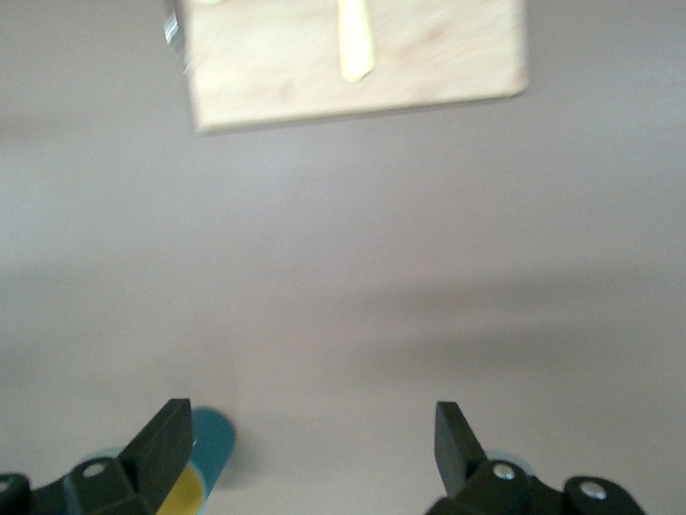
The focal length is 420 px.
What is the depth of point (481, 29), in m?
0.415
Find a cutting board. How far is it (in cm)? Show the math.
Position in the image: (263, 56)
Endpoints: (188, 65), (525, 54)
Size in the image = √((525 - 188)² + (65 - 54)²) = 337 px
Real size ≈ 35.0 cm
Distance from the camera = focal length · real size / size in the image = 420 · 35.0 / 337 = 43.6 cm
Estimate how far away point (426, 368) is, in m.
0.465
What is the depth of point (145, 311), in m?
0.480
